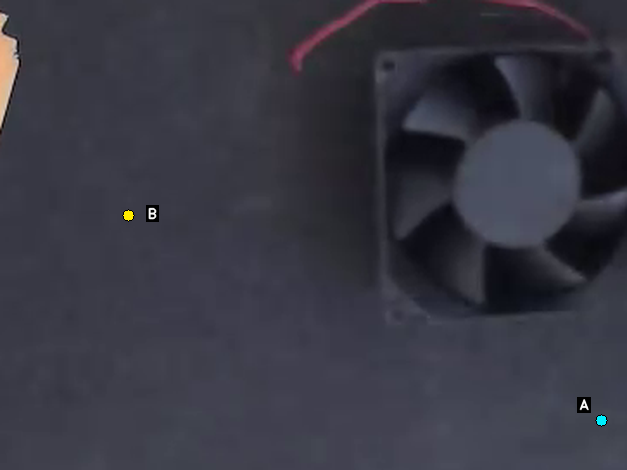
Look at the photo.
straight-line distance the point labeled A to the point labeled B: 20.1 centimeters
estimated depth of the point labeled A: 36.3 centimeters
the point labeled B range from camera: 33.7 centimeters
